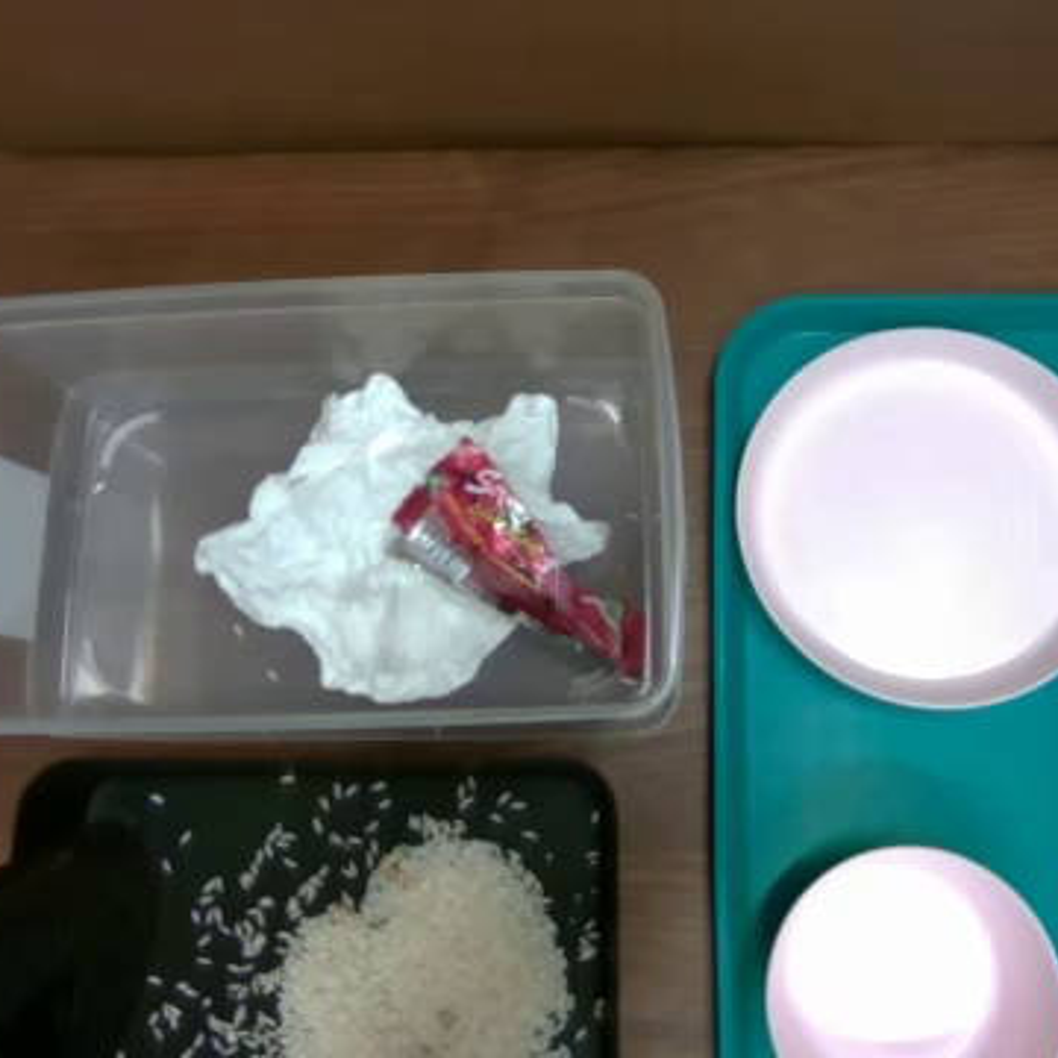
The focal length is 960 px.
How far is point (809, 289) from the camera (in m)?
0.507
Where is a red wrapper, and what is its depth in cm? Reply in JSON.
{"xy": [474, 542], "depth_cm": 42.8}
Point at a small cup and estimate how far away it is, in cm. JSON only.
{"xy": [918, 974], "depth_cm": 42.1}
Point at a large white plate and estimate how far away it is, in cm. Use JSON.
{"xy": [930, 480], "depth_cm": 47.7}
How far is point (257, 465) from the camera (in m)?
0.495
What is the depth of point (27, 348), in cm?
43.1
